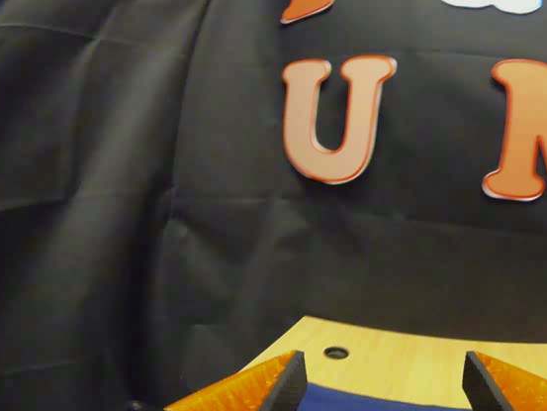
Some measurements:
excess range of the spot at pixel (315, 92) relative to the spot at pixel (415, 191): 11.9 cm
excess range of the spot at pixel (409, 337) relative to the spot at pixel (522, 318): 18.3 cm
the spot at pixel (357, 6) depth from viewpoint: 63.3 cm
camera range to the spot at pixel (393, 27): 58.7 cm
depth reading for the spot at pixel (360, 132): 66.1 cm
